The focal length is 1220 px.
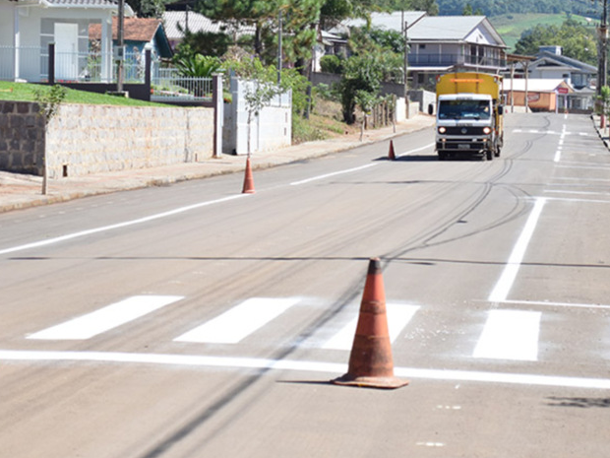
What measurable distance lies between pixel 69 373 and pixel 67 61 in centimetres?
4069

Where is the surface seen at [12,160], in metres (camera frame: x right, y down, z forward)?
(-6.74, -1.59, 27.93)

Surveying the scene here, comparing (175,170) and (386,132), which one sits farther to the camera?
(386,132)

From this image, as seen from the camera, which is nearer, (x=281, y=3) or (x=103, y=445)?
(x=103, y=445)

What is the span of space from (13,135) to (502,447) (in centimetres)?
2264

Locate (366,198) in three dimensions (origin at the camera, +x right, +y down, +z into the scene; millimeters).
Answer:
(1287, -640, 25561)

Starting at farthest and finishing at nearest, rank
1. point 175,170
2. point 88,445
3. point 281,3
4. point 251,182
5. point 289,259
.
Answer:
point 281,3 → point 175,170 → point 251,182 → point 289,259 → point 88,445

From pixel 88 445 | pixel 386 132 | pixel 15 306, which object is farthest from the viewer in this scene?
pixel 386 132

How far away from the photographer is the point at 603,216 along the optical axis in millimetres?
23394

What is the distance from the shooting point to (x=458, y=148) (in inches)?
1753

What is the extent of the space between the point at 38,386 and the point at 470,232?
12.2 meters

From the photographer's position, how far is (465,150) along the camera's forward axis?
4449 cm

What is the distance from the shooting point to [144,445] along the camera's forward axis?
6683 mm

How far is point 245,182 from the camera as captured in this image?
1059 inches

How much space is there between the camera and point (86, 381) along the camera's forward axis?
8251mm

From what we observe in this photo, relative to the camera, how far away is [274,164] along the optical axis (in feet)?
132

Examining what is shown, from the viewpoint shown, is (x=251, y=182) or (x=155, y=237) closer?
(x=155, y=237)

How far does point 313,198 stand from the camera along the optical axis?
2551 cm

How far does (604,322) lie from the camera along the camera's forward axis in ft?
37.5

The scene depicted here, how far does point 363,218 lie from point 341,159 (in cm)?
2354

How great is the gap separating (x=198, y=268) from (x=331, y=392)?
21.4 ft

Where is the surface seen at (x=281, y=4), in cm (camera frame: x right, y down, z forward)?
(-111, -1072, 5813)

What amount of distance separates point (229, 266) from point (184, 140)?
24.3 metres
